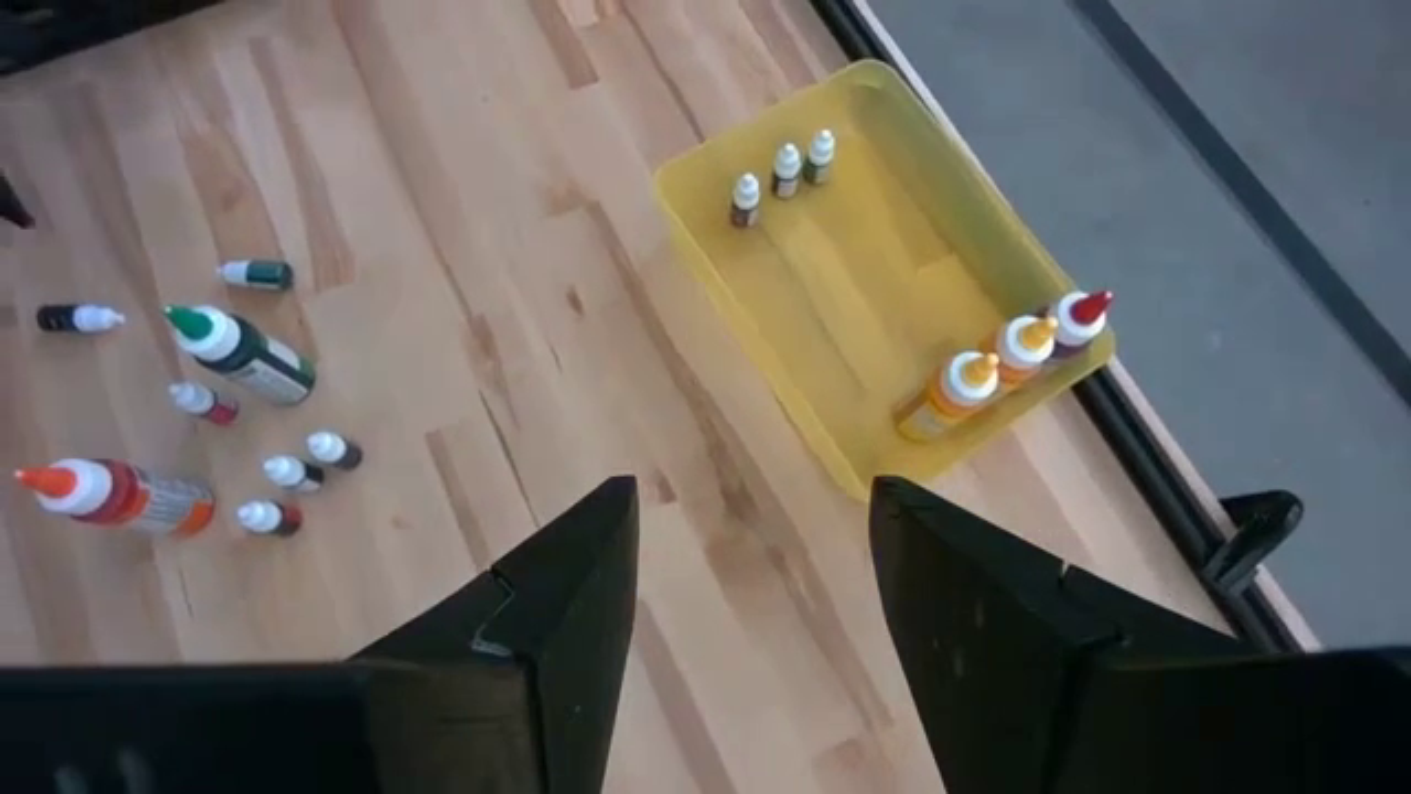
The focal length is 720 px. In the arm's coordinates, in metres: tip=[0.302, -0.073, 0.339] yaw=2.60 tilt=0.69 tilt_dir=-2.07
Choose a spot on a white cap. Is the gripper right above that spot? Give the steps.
White cap: at (746, 188)
Going straight down, the gripper lands at: (738, 607)
Gap right in the image ≈ 0.009 m
Gap up in the image ≈ 0.267 m
Image right, in the arm's axes = (cos(yaw), sin(yaw)) = (cos(2.60), sin(2.60)) = (-0.857, 0.516)
Image up, in the arm's axes = (-sin(yaw), cos(yaw)) = (-0.516, -0.857)
Move = gap right × image right + gap up × image up = 0.009 × (-0.857, 0.516) + 0.267 × (-0.516, -0.857) = (-0.145, -0.224) m
New position = tip + move = (0.302, -0.073) + (-0.145, -0.224) = (0.157, -0.297) m
Distance to move = √((-0.145)² + (-0.224)²) = 0.267 m
Lined up (within 0.02 m)? 0.267 ≥ 0.02, so no
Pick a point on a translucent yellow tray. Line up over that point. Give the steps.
Translucent yellow tray: at (885, 267)
Going straight down, the gripper lands at: (738, 607)
Gap right in the image ≈ 0.108 m
Gap up in the image ≈ 0.232 m
Image right, in the arm's axes = (cos(yaw), sin(yaw)) = (cos(2.60), sin(2.60)) = (-0.857, 0.516)
Image up, in the arm's axes = (-sin(yaw), cos(yaw)) = (-0.516, -0.857)
Move = gap right × image right + gap up × image up = 0.108 × (-0.857, 0.516) + 0.232 × (-0.516, -0.857) = (-0.212, -0.143) m
New position = tip + move = (0.302, -0.073) + (-0.212, -0.143) = (0.090, -0.216) m
Distance to move = √((-0.212)² + (-0.143)²) = 0.256 m
Lined up already (within 0.02 m)? 0.256 ≥ 0.02, so no
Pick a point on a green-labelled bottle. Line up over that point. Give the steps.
Green-labelled bottle: at (217, 334)
Going straight down, the gripper lands at: (738, 607)
Gap right in the image ≈ -0.285 m
Gap up in the image ≈ 0.138 m
Image right, in the arm's axes = (cos(yaw), sin(yaw)) = (cos(2.60), sin(2.60)) = (-0.857, 0.516)
Image up, in the arm's axes = (-sin(yaw), cos(yaw)) = (-0.516, -0.857)
Move = gap right × image right + gap up × image up = -0.285 × (-0.857, 0.516) + 0.138 × (-0.516, -0.857) = (0.173, -0.265) m
New position = tip + move = (0.302, -0.073) + (0.173, -0.265) = (0.475, -0.338) m
Distance to move = √(0.173² + (-0.265)²) = 0.316 m
Lined up already (within 0.02 m)? 0.316 ≥ 0.02, so no
